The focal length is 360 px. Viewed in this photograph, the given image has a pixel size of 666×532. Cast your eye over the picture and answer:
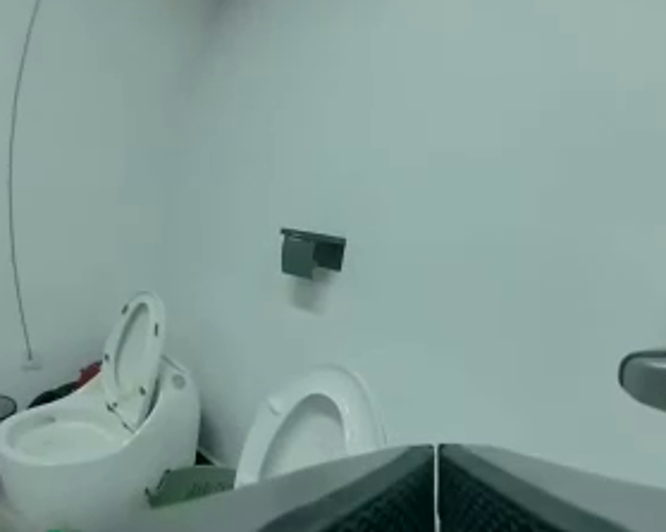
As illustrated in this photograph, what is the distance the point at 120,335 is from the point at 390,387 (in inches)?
38.66

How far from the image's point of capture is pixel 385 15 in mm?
1070

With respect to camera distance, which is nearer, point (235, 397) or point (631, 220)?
point (631, 220)

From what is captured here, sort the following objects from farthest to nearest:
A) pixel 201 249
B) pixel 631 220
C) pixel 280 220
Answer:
pixel 201 249 → pixel 280 220 → pixel 631 220

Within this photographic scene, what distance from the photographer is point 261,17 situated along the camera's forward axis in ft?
5.01

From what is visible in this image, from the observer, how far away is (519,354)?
745mm

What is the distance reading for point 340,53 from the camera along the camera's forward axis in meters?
1.18

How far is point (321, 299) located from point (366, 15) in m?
0.99

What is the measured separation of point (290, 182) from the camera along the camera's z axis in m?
1.27

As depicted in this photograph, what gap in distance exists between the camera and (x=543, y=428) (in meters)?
0.69

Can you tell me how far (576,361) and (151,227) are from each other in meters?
1.89

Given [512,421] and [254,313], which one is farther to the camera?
[254,313]

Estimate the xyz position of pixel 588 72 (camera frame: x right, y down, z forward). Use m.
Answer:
(0.593, -0.483, 0.661)

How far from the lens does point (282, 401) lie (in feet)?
2.70

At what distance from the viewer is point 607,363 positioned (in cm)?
61.1

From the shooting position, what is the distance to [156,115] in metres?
1.72

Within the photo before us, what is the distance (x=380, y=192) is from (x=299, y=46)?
0.77 m

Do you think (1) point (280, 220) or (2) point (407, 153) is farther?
(1) point (280, 220)

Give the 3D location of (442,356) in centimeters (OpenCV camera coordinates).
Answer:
(27.2, 23.5, 87.0)

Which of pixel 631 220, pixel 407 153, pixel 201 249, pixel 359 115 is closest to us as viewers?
pixel 631 220

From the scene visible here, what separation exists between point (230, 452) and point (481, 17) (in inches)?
71.01

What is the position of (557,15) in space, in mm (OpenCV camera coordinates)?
(556, -681, 709)

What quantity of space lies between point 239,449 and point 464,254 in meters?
1.18
